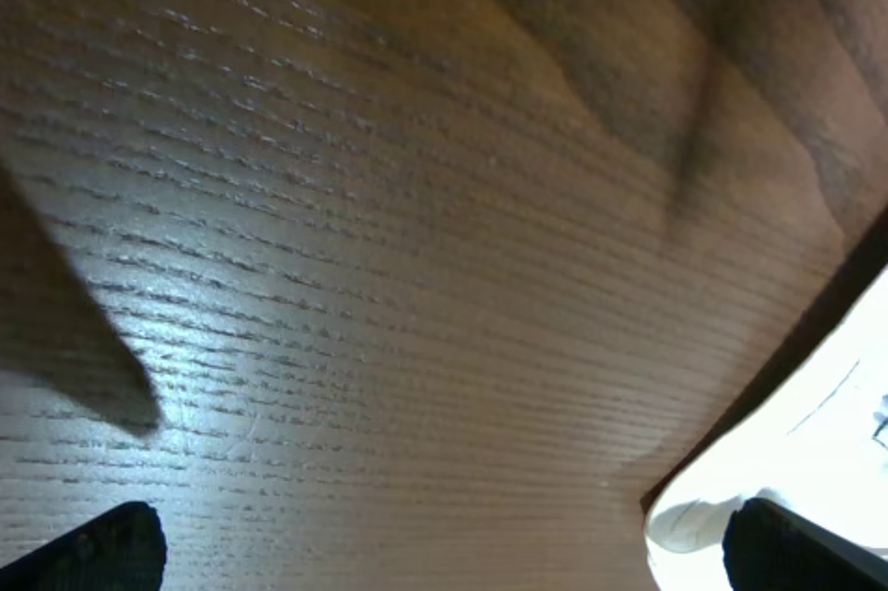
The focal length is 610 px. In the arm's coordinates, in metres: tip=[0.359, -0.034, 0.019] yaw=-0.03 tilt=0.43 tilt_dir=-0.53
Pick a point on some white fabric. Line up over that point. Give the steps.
White fabric: at (887, 446)
Spot straight below the gripper: (382, 399)
Offset right in the image ≈ 0.131 m
Offset up in the image ≈ -0.041 m
Image right, in the arm's axes = (cos(yaw), sin(yaw)) = (cos(-0.03), sin(-0.03)) = (1.000, -0.030)
Image up, in the arm's axes = (-sin(yaw), cos(yaw)) = (0.030, 1.000)
Move = offset right × image right + offset up × image up = 0.131 × (1.000, -0.030) + (-0.041) × (0.030, 1.000) = (0.130, -0.045) m
New position = tip + move = (0.359, -0.034) + (0.130, -0.045) = (0.489, -0.079) m
Length of the move = √(0.130² + (-0.045)²) = 0.138 m
Lined up before the move (within 0.02 m)? 0.138 ≥ 0.02, so no
